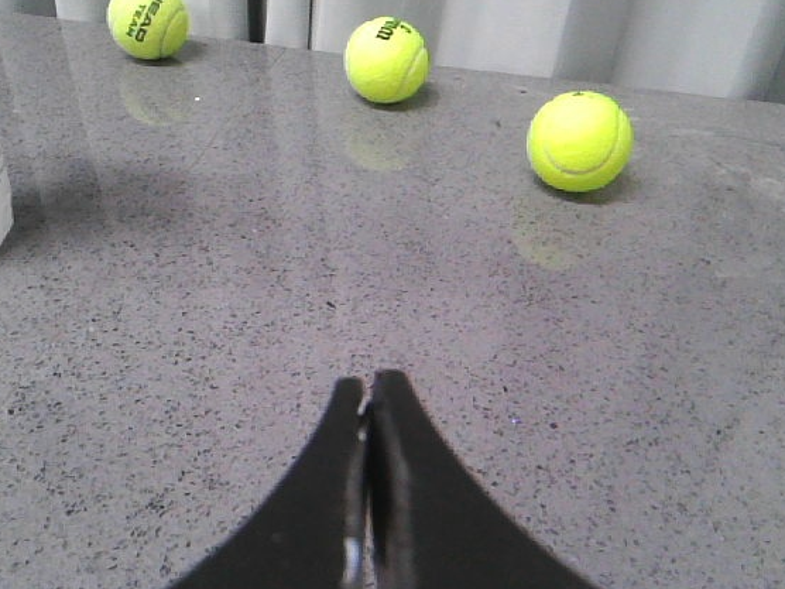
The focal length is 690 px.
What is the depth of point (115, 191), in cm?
44.3
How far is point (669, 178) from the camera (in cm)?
50.7
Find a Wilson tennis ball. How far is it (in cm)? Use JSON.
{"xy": [579, 133], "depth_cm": 44.3}
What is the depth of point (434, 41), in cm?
68.2
